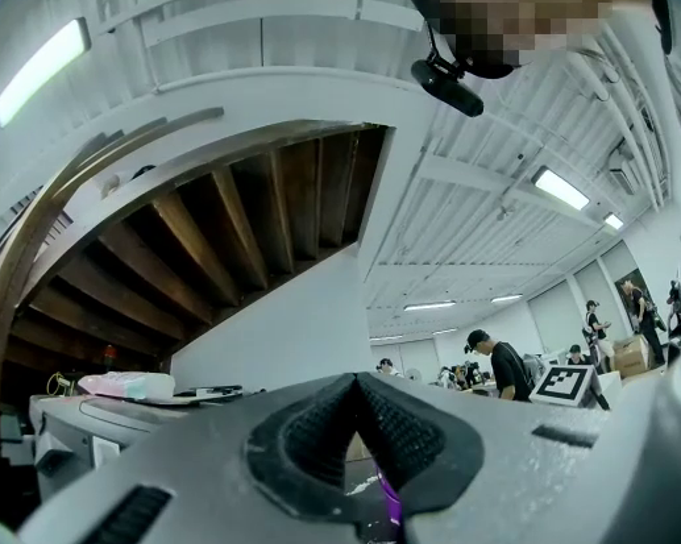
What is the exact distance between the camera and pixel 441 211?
199.5 centimetres

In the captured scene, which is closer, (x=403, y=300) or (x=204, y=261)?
(x=204, y=261)

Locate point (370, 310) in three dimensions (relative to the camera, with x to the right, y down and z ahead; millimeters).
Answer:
(715, 908, 4606)

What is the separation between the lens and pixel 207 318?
1.46 meters

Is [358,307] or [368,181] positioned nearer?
[368,181]

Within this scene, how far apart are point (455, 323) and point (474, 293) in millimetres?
2069

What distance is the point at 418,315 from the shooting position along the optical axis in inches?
197.46

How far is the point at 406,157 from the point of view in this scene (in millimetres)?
1188

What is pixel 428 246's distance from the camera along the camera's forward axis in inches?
102.05

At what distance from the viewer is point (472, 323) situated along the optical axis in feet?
21.29

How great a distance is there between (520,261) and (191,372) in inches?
212.98

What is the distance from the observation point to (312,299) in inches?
72.94

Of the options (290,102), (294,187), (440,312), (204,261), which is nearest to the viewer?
(290,102)

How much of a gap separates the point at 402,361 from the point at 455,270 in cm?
395.7

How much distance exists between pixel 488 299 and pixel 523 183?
4.38 metres

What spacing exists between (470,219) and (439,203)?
1.963 ft

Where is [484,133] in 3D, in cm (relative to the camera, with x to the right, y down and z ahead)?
(114.5, -113.5, 119.4)

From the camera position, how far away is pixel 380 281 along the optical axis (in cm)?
334.2

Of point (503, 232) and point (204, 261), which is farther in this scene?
point (503, 232)

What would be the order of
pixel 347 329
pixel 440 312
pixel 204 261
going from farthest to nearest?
pixel 440 312 > pixel 347 329 > pixel 204 261

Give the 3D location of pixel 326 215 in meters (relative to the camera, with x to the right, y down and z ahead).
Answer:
(-0.126, -0.486, 1.665)

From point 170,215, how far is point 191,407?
789 mm

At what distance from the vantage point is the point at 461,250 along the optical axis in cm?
272.9
